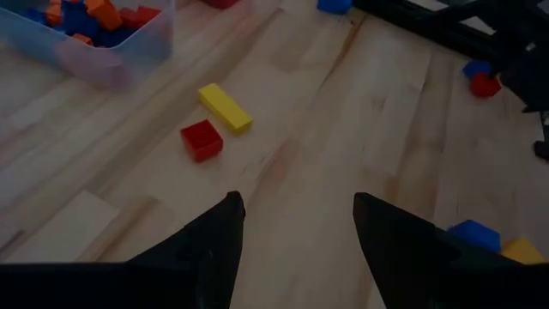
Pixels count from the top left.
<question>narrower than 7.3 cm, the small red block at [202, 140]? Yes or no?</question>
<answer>yes</answer>
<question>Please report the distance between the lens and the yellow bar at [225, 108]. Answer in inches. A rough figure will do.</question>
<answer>13 in</answer>
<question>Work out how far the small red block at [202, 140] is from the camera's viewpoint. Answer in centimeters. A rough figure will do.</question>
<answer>28 cm</answer>
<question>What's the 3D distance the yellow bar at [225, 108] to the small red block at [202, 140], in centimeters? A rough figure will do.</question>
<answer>6 cm</answer>
